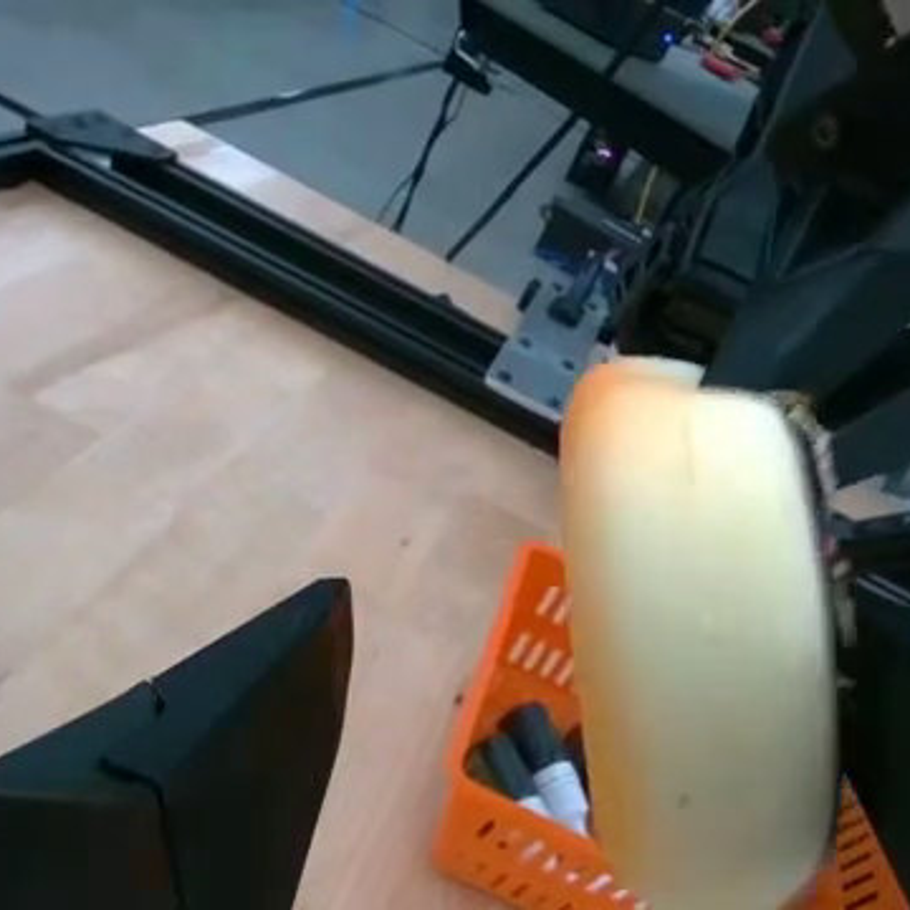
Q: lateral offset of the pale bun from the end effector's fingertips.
1.2 cm to the right.
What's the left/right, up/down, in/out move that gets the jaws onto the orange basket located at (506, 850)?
0.8 cm to the left; 12.4 cm down; 8.1 cm forward.
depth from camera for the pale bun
8.9 cm.
